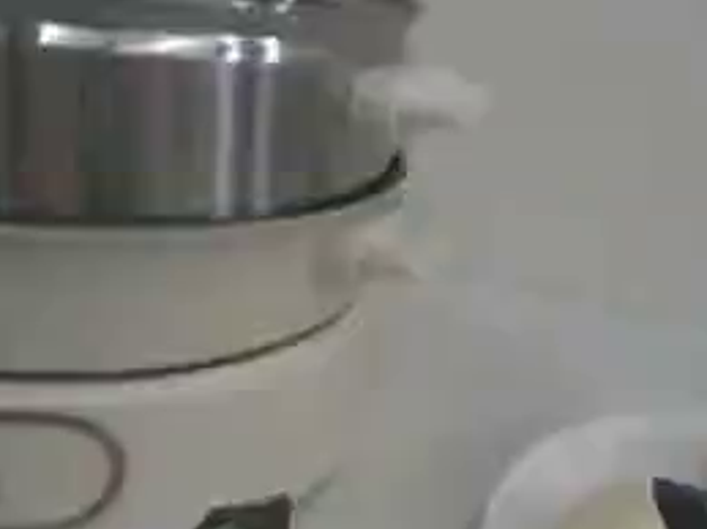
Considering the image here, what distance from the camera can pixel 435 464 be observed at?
18.20 inches

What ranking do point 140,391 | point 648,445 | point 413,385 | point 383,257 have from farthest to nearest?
point 413,385 > point 648,445 > point 383,257 > point 140,391

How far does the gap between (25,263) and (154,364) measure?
0.057m

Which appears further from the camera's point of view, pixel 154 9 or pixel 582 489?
pixel 582 489

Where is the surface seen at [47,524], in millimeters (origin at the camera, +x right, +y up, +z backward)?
(-113, -97, -338)

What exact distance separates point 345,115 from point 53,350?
13.1 centimetres

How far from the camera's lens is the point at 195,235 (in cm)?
30.6

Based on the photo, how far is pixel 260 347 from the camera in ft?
1.134

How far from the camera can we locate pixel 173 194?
0.300m

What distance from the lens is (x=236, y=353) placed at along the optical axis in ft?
1.116

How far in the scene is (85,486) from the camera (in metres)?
0.333

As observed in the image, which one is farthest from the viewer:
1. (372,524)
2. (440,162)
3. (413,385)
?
(440,162)

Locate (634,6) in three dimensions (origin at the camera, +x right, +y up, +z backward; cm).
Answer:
(20.3, 18.6, -63.1)

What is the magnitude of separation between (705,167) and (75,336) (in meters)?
0.502

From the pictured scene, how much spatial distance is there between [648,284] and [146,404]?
47.6 cm

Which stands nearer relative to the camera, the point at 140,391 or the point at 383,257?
the point at 140,391

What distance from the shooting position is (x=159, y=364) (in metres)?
0.327

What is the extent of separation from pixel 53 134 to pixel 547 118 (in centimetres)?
46.4

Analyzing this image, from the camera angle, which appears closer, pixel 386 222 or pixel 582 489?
pixel 386 222

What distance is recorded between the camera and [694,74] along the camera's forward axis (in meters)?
0.632

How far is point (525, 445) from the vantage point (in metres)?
0.485

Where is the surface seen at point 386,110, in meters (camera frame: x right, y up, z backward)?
(0.013, 0.059, -0.344)
